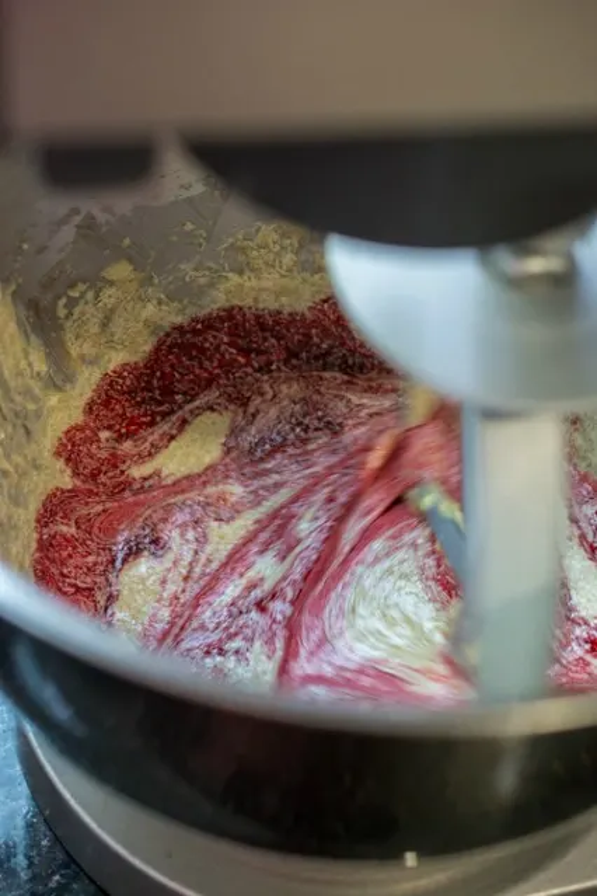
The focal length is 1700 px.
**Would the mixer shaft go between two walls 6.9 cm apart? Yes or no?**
yes

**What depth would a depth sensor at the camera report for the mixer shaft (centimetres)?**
50.9 cm

